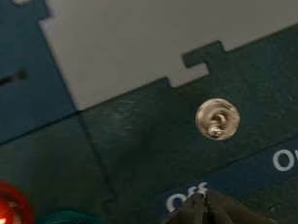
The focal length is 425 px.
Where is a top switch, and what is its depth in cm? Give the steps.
Position in the image: (216, 116)
Edges: (196, 119), (239, 119)
Span in pixels = 239 − 196 = 43 px
Physical span ≈ 1.8 cm
Distance from the camera = focal length × physical span ÷ span in pixels = 425 × 1.8 ÷ 43 = 17.8 cm
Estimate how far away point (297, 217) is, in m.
0.18
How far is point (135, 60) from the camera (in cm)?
16.5
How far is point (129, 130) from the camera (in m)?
0.17
